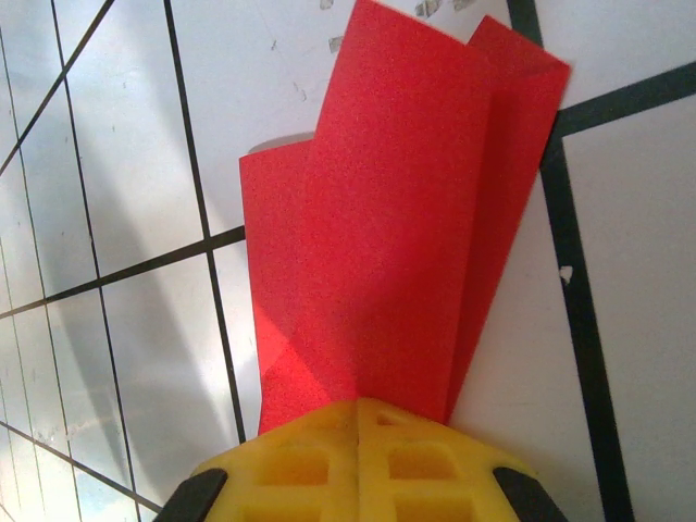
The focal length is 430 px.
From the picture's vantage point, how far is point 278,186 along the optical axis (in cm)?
10.3

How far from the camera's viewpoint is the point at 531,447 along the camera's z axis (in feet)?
0.234

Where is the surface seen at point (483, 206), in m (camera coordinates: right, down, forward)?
(0.022, -0.010, 0.071)

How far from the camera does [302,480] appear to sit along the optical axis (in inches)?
2.86

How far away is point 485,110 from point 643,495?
61 millimetres

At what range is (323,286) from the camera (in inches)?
3.66

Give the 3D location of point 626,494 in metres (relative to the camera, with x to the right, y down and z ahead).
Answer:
(0.041, 0.034, 0.063)

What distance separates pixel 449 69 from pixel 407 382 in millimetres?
56

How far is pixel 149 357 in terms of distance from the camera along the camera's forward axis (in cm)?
16.9

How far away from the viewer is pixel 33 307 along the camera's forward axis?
0.942ft

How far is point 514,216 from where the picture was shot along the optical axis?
0.068m

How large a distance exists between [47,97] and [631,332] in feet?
0.887

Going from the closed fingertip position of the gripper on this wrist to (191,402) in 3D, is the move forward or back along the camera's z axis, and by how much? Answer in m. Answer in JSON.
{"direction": "forward", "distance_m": 0.056}

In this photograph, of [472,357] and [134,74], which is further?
[134,74]

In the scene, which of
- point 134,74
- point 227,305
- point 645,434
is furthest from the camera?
point 134,74

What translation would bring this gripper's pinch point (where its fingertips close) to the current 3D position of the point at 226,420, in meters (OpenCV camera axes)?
(-0.040, 0.014, 0.042)

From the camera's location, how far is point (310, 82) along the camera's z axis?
0.315ft

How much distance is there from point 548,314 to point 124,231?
16.2cm

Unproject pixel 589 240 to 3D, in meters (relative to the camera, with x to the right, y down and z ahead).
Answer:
(0.035, -0.004, 0.062)

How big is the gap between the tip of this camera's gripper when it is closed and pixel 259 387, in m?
0.039

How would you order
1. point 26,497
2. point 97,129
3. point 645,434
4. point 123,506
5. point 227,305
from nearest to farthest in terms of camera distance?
1. point 645,434
2. point 227,305
3. point 97,129
4. point 123,506
5. point 26,497

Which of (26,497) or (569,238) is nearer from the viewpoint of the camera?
(569,238)

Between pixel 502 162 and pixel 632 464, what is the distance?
49 millimetres

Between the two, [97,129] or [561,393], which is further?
[97,129]

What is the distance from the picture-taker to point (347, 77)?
0.079 m

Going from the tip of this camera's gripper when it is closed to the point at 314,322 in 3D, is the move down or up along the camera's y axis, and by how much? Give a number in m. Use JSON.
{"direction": "up", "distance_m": 0.022}

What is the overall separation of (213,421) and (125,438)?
0.086 metres
